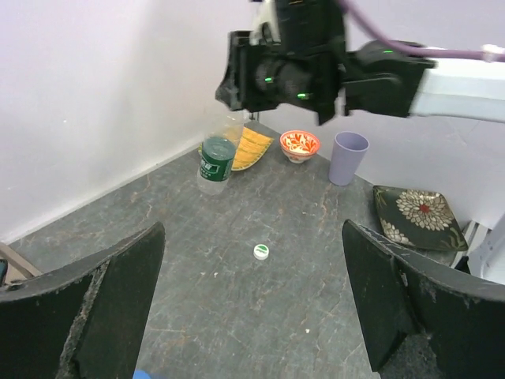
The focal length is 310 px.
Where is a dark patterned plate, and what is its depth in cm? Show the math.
Position in the image: (418, 217)
Edge pixels: (378, 215), (457, 225)
Apparent size = √((457 - 378)² + (225 - 215)²) = 80 px
True size ≈ 19.5 cm
Distance from the camera = focal length × true size / apparent size = 310 × 19.5 / 80 = 75.6 cm
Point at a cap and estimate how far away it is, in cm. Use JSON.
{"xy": [261, 252], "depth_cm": 66.2}
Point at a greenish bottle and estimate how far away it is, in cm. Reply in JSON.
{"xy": [215, 164], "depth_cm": 55.0}
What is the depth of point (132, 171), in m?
0.810
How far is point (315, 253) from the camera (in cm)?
67.5
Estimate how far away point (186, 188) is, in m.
0.789
